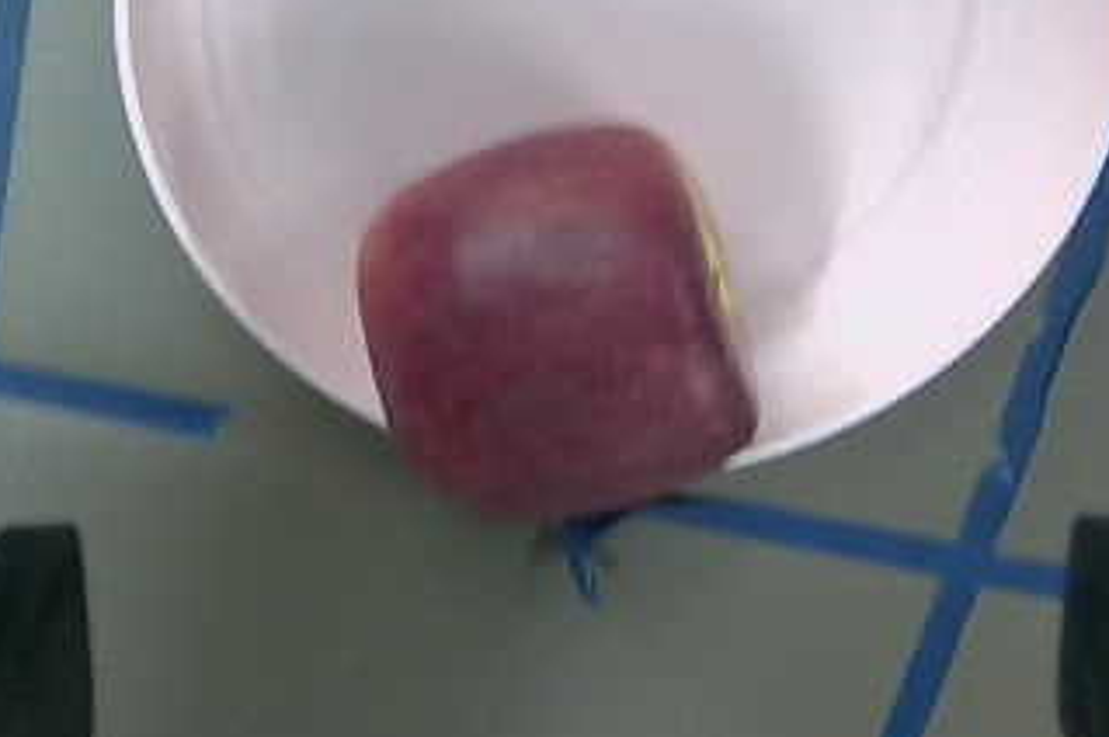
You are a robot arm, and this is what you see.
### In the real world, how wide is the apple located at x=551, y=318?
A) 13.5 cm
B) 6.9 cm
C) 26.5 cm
B) 6.9 cm

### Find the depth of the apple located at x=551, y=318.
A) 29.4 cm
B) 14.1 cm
A) 29.4 cm

